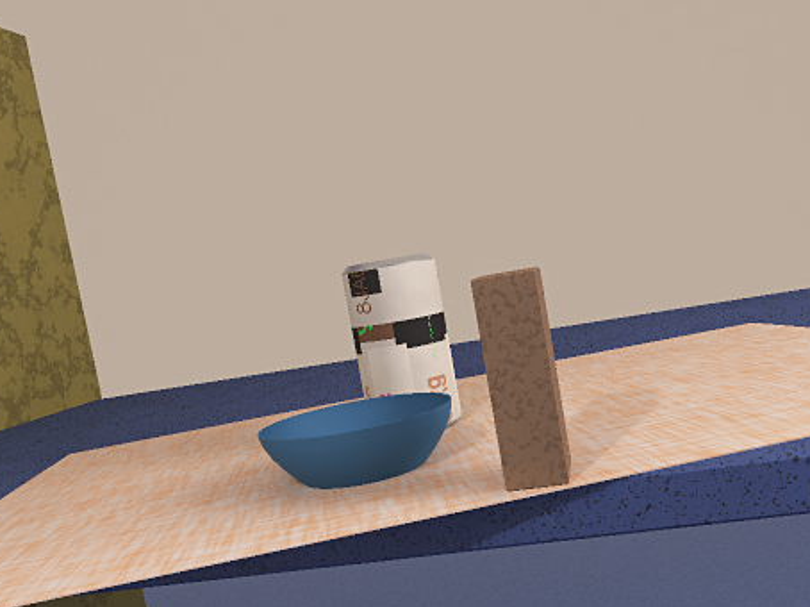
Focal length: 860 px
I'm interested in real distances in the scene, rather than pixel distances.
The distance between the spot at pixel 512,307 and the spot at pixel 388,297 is 191 millimetres.
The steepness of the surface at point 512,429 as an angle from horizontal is 90 deg.
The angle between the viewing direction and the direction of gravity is 88 deg.
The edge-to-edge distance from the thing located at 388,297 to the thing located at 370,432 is 19 millimetres.
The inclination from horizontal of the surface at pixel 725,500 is 90 deg.
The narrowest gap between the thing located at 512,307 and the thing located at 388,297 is 140 millimetres.
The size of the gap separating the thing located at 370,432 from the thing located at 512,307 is 45 millimetres.
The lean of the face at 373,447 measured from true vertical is 26 deg.
